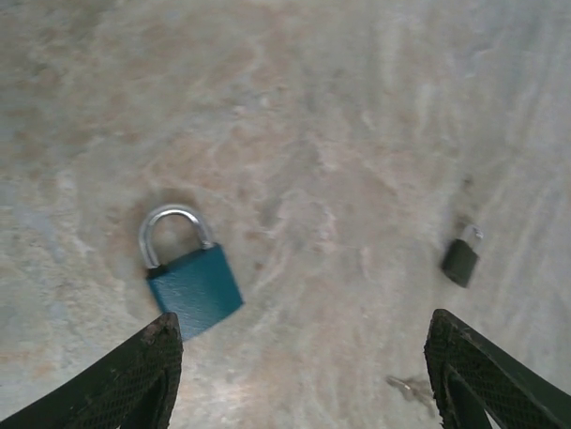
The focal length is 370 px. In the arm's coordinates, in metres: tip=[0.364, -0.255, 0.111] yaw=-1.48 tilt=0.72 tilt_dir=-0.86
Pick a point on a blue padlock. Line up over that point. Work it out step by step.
Blue padlock: pixel (195, 288)
Spot straight below the gripper: (191, 265)
Gap right in the picture ≈ 0.001 m
Gap up in the picture ≈ -0.011 m
Picture right, in the arm's axes = (cos(yaw), sin(yaw)) = (cos(-1.48), sin(-1.48)) = (0.091, -0.996)
Picture up, in the arm's axes = (-sin(yaw), cos(yaw)) = (0.996, 0.091)
Move = gap right · picture right + gap up · picture up = 0.001 · (0.091, -0.996) + (-0.011) · (0.996, 0.091) = (-0.011, -0.002) m
New position = tip + move = (0.364, -0.255) + (-0.011, -0.002) = (0.353, -0.257) m
Length of the move = √((-0.011)² + (-0.002)²) = 0.011 m
Lined up before the move (within 0.02 m)? 0.011 < 0.02, so yes
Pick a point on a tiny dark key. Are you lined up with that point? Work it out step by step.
Tiny dark key: pixel (459, 261)
Spot straight below the gripper: (191, 265)
Gap right in the picture ≈ 0.212 m
Gap up in the picture ≈ -0.029 m
Picture right, in the arm's axes = (cos(yaw), sin(yaw)) = (cos(-1.48), sin(-1.48)) = (0.091, -0.996)
Picture up, in the arm's axes = (-sin(yaw), cos(yaw)) = (0.996, 0.091)
Move = gap right · picture right + gap up · picture up = 0.212 · (0.091, -0.996) + (-0.029) · (0.996, 0.091) = (-0.010, -0.214) m
New position = tip + move = (0.364, -0.255) + (-0.010, -0.214) = (0.354, -0.469) m
Length of the move = √((-0.010)² + (-0.214)²) = 0.214 m
Lined up (within 0.02 m)? 0.214 ≥ 0.02, so no
